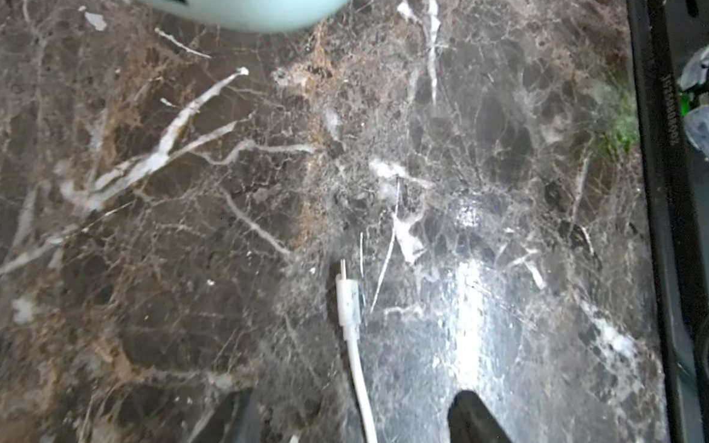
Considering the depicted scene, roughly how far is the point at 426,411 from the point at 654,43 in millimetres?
198

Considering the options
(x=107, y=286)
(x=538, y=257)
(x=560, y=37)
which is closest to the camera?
(x=107, y=286)

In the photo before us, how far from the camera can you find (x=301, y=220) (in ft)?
0.538

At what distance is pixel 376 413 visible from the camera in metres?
0.154

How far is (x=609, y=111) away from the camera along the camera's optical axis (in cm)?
19.2

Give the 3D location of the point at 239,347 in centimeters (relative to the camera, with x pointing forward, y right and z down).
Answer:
(15.2, -4.2, 4.2)

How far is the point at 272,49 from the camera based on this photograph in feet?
0.580

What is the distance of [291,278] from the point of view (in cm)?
15.9

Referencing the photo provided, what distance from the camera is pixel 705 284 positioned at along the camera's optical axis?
16.7 centimetres

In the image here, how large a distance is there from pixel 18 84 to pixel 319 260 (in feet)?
0.462

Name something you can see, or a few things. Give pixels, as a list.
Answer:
- white charging cable (356, 358)

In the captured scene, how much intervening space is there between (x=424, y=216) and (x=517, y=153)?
53 mm

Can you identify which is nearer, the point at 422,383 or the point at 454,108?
the point at 422,383

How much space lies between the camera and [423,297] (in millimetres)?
164

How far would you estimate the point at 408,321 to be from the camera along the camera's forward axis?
162 mm

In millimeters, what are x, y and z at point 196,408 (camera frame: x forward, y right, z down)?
(147, -55, 60)

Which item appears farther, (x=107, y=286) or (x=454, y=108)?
(x=454, y=108)

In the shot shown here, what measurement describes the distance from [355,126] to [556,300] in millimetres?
107
